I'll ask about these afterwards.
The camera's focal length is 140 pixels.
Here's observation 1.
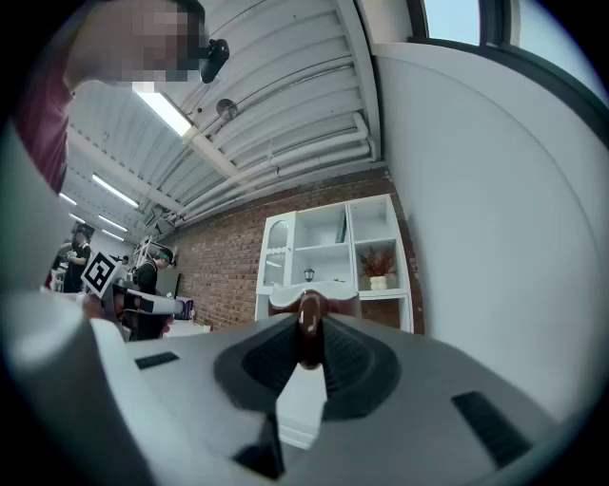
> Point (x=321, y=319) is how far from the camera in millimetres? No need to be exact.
98 millimeters
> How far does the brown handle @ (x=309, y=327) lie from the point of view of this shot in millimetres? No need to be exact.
95 millimeters
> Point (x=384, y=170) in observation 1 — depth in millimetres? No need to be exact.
1373 millimeters
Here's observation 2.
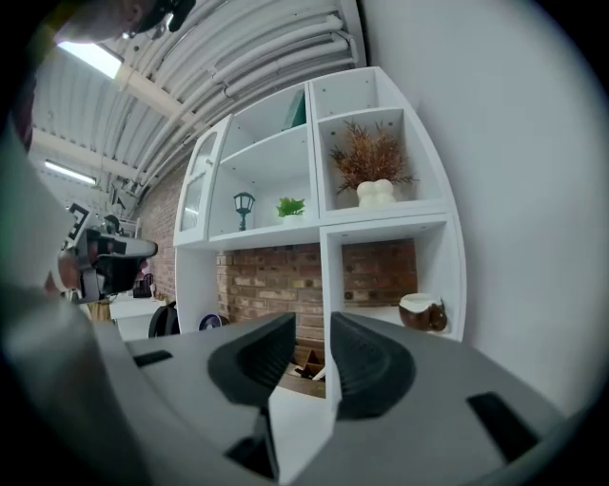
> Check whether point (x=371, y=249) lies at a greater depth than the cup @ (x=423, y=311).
yep
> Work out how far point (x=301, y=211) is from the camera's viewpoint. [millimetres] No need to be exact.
453 millimeters
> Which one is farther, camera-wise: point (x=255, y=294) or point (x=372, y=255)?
point (x=255, y=294)
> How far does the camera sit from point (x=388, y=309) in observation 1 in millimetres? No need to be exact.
912 millimeters
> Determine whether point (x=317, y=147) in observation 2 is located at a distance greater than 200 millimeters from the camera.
yep
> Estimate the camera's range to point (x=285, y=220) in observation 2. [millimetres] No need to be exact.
426 millimeters
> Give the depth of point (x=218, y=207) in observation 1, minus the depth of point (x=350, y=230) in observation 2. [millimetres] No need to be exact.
1805 millimeters
